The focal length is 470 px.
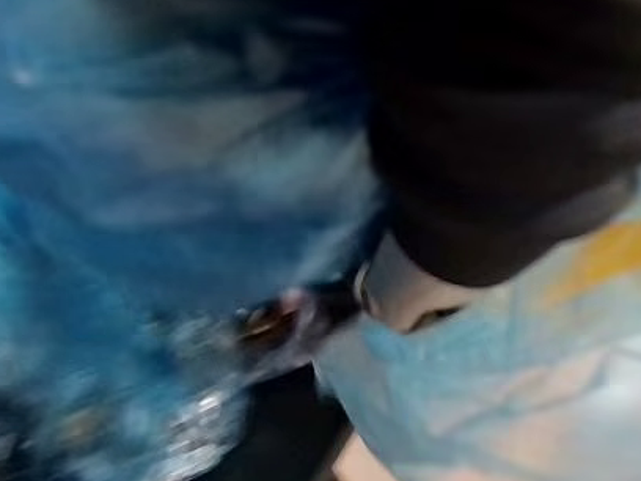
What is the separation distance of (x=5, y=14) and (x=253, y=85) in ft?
0.126

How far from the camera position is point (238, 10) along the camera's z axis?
0.242 feet

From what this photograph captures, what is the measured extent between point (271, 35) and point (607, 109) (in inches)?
1.91

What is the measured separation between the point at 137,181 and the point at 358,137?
0.140 ft

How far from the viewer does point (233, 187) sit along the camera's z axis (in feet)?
0.299

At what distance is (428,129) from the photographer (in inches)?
2.49

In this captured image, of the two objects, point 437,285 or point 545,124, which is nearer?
point 545,124

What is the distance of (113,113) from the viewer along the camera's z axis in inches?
3.31

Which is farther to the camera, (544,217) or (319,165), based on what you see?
(319,165)

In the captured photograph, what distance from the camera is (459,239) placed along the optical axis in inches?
3.06

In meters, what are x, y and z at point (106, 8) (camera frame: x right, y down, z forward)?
(-0.032, -0.035, 0.074)

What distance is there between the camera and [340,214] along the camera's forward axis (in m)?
0.097

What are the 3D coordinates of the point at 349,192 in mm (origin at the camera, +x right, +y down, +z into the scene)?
(6, -9, 95)

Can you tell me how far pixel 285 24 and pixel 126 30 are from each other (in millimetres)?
24

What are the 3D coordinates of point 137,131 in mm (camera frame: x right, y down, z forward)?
(-32, -19, 85)

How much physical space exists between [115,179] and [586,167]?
3.12 inches

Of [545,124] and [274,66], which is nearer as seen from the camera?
[545,124]

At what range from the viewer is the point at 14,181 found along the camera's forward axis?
0.319 feet

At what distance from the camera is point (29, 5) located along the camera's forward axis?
0.074m

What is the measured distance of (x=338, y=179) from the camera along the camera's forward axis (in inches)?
3.64

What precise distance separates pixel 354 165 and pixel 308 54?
0.072 feet
